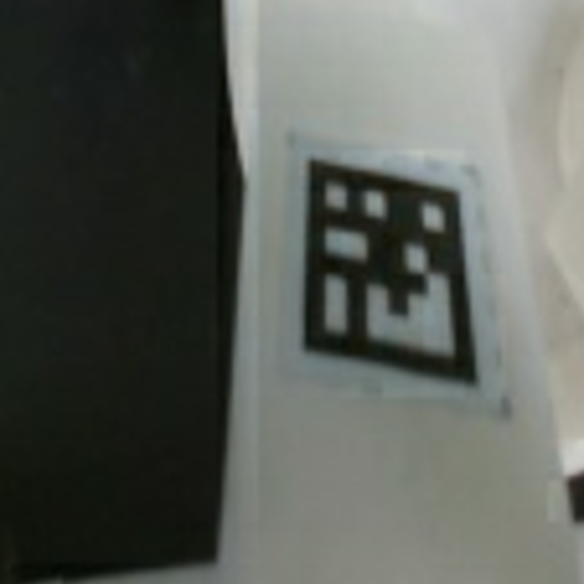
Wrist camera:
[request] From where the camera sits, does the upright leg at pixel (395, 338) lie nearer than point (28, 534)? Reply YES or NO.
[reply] YES.
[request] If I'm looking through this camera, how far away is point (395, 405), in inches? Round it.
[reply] 4 inches.
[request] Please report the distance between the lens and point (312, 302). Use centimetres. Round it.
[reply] 10 centimetres.
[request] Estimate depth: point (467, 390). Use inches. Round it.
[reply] 4 inches.
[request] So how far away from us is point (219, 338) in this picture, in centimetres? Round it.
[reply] 18 centimetres.
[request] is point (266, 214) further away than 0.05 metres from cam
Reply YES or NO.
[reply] YES.
